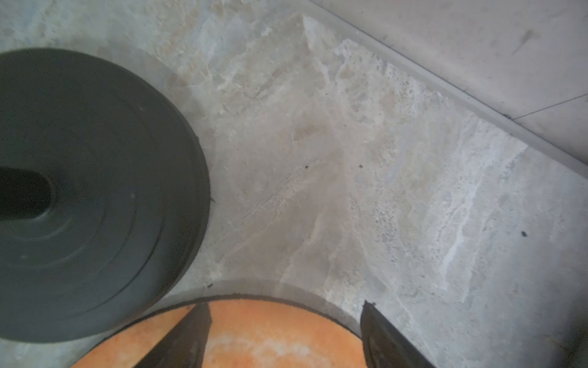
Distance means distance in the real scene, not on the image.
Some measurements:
Question: Based on this photo, what's the distance between the spot at (297, 233) and the spot at (284, 14)?
Answer: ~11.1 cm

Question: What's the distance from my viewpoint to the spot at (358, 193)?
Answer: ~11.4 cm

Question: The spot at (527, 350) is how far from the camera?
Answer: ~12.4 cm

Question: How far away does the spot at (156, 331) sit from the point where this was shot?
Answer: ~9.3 cm

Question: how far between the spot at (358, 193) and the spot at (290, 231)
Answer: ~4.3 cm

Question: Depth estimate for the spot at (284, 14), please.
Answer: ~11.2 cm

Question: Work out how far the spot at (297, 233) is from the camera's viewpoint.
Answer: ~10.8 cm

Question: Find the depth of the spot at (521, 251).
Answer: ~12.4 cm

